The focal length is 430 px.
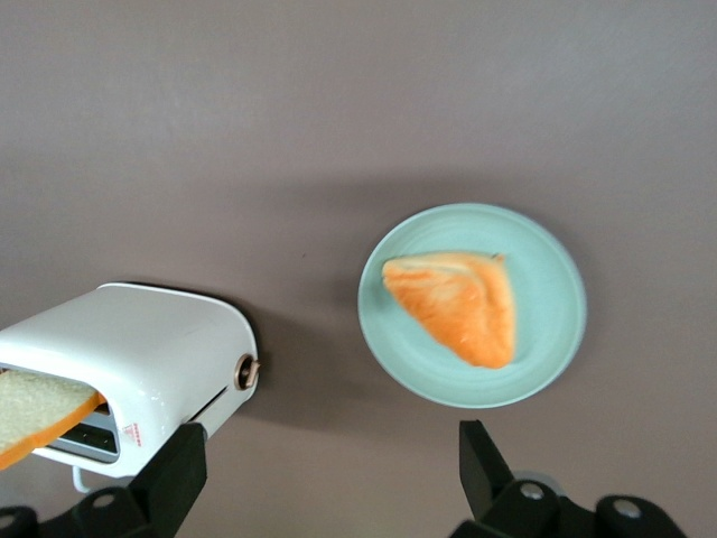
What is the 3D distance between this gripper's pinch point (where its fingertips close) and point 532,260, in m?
0.276

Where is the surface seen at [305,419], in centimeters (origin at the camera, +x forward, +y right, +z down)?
(51.0, -6.9, 17.7)

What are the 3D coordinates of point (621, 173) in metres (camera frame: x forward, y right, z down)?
(0.342, 0.206, -0.078)

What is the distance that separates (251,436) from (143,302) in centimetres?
21.5

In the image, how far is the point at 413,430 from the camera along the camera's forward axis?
1.548 ft

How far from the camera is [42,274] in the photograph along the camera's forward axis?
1.830ft

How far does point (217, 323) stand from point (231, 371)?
51 mm

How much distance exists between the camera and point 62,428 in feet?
1.135

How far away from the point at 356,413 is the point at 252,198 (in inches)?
10.25

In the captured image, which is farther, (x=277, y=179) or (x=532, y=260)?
(x=277, y=179)

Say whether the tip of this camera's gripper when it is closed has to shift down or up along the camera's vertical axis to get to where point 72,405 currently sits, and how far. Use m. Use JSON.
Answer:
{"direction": "down", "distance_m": 0.061}

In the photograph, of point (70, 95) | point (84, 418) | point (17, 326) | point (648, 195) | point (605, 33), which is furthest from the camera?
point (70, 95)

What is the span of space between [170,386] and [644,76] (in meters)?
0.445

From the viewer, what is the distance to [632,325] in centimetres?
37.4

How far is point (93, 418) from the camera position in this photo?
37.9 centimetres

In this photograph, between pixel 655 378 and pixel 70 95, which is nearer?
pixel 655 378

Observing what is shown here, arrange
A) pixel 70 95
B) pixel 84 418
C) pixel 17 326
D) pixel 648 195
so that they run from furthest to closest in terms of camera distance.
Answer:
pixel 70 95 → pixel 17 326 → pixel 84 418 → pixel 648 195

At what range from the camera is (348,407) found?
1.596ft

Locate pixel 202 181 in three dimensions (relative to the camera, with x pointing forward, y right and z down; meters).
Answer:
(0.450, -0.169, -0.093)

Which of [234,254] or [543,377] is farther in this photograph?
[234,254]

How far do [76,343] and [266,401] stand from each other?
216 mm

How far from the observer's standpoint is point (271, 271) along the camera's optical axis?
460mm

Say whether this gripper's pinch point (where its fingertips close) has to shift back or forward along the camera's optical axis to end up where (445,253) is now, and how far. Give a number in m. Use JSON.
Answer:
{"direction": "forward", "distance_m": 0.233}

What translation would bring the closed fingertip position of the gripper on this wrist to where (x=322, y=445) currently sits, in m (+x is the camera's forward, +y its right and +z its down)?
(0.360, -0.040, 0.156)

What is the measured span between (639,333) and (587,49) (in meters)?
0.239

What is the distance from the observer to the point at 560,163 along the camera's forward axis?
0.352 m

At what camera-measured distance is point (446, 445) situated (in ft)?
1.527
